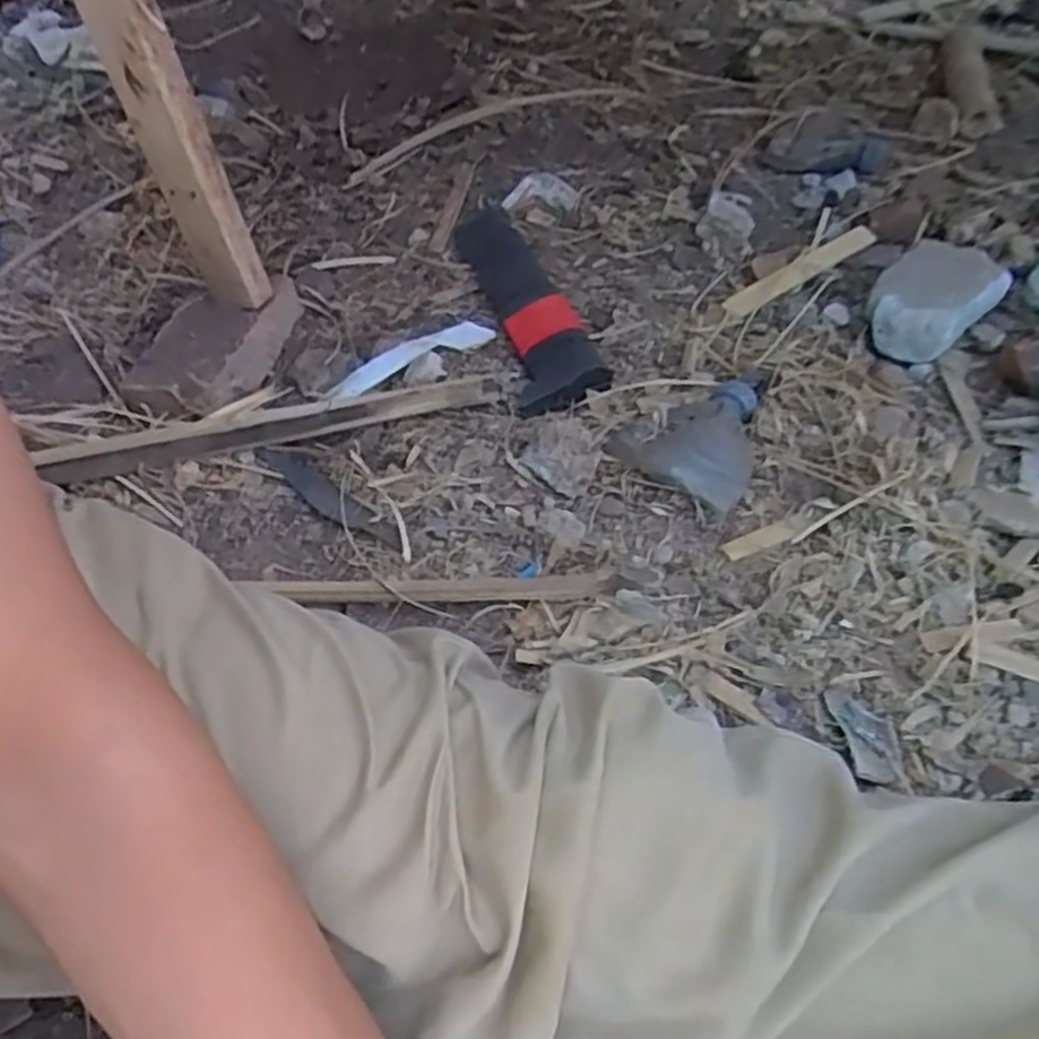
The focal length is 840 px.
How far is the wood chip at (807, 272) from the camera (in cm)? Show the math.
Edge pixels: (724, 315), (869, 230)
Real size ≈ 15.7 cm
Apparent size = sqrt((869 - 724)^2 + (315 - 230)^2) = 168 px
Distance from the camera = focal length * real size / apparent size = 840 * 15.7 / 168 = 78.5 cm
